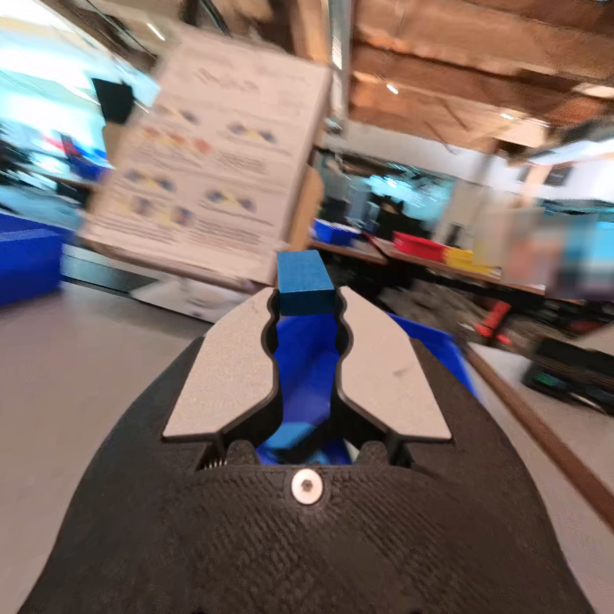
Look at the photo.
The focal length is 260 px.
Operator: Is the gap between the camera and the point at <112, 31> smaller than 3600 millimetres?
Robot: no
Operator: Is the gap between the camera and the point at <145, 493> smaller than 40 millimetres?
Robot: no
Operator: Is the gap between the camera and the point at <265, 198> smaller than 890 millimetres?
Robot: yes
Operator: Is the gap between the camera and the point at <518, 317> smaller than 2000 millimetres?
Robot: no
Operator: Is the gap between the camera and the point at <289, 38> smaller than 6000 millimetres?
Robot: yes
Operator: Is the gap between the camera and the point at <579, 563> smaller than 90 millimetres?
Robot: no
